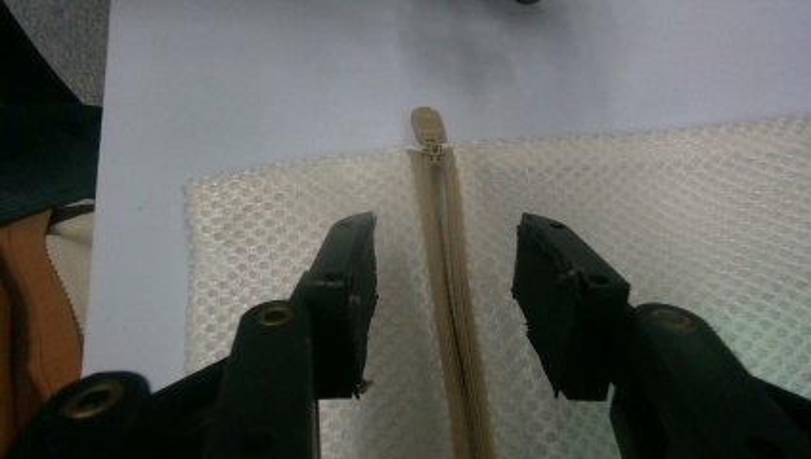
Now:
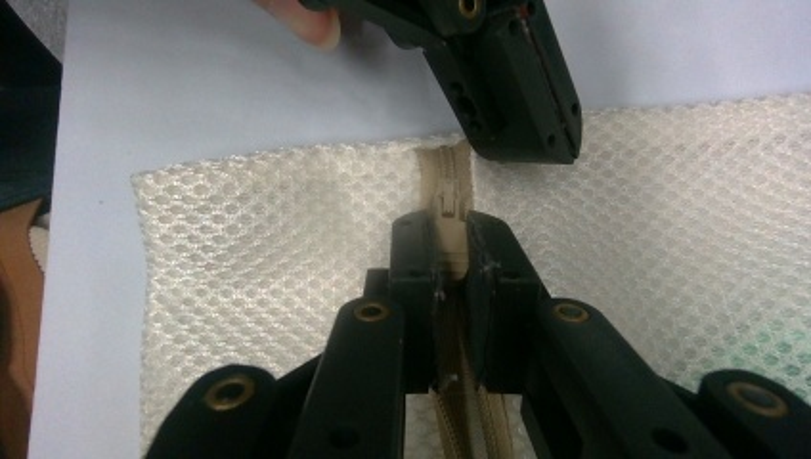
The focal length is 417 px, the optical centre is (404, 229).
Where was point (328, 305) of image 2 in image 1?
hidden
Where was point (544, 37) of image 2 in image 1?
moved
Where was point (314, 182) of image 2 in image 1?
[334, 192]
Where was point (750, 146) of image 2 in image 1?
[696, 167]
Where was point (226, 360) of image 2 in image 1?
hidden
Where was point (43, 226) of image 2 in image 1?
[59, 234]
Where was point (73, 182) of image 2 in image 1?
[114, 190]
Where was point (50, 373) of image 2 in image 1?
[94, 361]
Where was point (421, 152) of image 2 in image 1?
[426, 168]
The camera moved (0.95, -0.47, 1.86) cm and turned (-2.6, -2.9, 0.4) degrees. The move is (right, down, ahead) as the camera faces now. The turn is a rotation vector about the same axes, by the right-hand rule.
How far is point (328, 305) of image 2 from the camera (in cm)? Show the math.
Match in image 1: hidden, so can't triangulate
Estimated depth ≈ 11.1 cm
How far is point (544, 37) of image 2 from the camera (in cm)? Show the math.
Match in image 1: it moved, so can't triangulate
Estimated depth ≈ 9.1 cm
